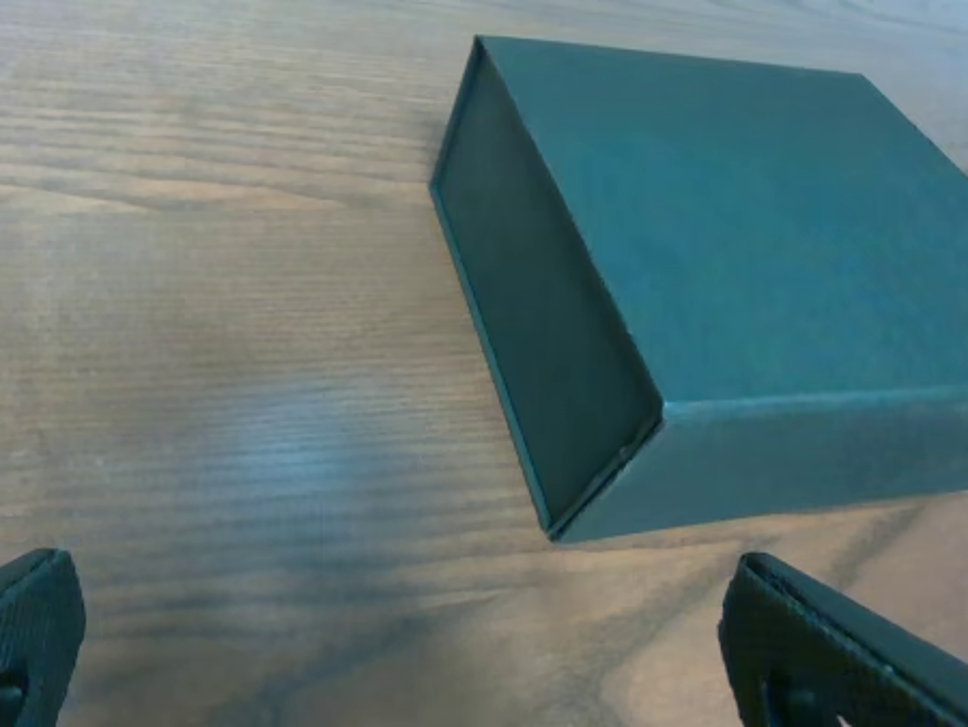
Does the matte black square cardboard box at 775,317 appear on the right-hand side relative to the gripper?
Yes
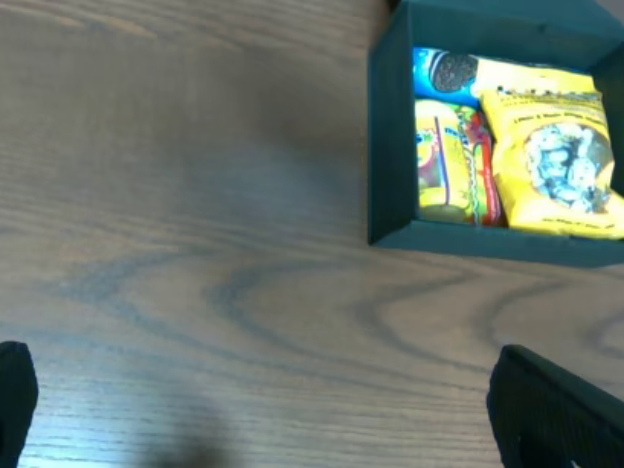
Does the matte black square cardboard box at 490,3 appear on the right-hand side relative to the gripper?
Yes
